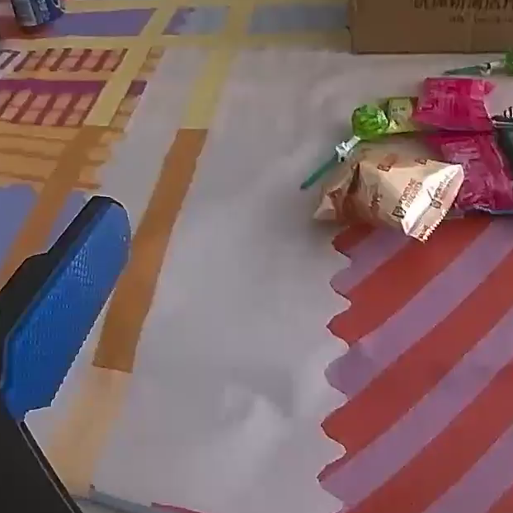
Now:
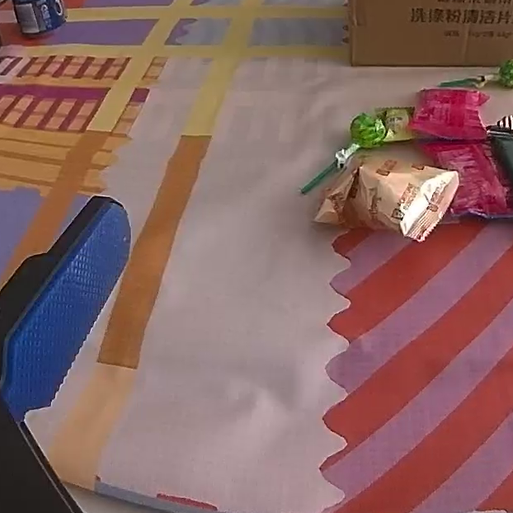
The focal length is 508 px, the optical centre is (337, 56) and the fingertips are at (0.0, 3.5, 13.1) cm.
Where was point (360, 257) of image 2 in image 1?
[361, 256]
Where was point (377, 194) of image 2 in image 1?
[377, 190]
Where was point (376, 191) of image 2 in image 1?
[377, 188]
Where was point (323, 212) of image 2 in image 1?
[322, 209]
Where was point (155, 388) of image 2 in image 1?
[150, 393]
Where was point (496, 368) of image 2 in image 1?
[502, 371]
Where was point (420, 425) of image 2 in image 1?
[421, 433]
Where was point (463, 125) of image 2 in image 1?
[468, 116]
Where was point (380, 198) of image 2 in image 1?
[381, 195]
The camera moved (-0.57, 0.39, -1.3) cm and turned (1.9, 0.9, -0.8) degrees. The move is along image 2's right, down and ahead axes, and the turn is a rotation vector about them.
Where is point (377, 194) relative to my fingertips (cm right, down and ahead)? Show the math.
Match in image 1: (377, 190)
Lens distortion: small
Corrected for the turn = (377, 190) rotated by (-1.9, -0.9, 0.8) degrees = (367, 209)
Shift in y = 209 - 194 = 15 px
Pixels from centre = 209 - 56 = 153 px
Depth = (focal length * move down - pixels from centre * move ahead) / shift = (508 * 0.39 - 153 * (-1.3)) / 15 = (198.12 - (-198.9)) / 15 = 397.02 / 15 = 26.5 cm
Right of the camera ~ 2.1 cm
Down from the camera ~ 7.4 cm
Offset = (right, down, depth) - fingertips = (2.1, 7.4, 26.5) - (0.0, 3.5, 13.1) = (2.1, 3.9, 13.4) cm
Between the fingers? no
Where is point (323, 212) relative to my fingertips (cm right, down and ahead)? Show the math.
Match in image 1: (322, 209)
Lens distortion: small
Corrected for the turn = (322, 209) rotated by (-1.9, -0.9, 0.8) degrees = (312, 227)
Shift in y = 227 - 212 = 15 px
Pixels from centre = 227 - 56 = 171 px
Depth = (focal length * move down - pixels from centre * move ahead) / shift = (508 * 0.39 - 171 * (-1.3)) / 15 = (198.12 - (-222.3)) / 15 = 420.42 / 15 = 28.0 cm
Right of the camera ~ -0.8 cm
Down from the camera ~ 8.9 cm
Offset = (right, down, depth) - fingertips = (-0.8, 8.9, 28.0) - (0.0, 3.5, 13.1) = (-0.8, 5.4, 14.9) cm
Between the fingers? no
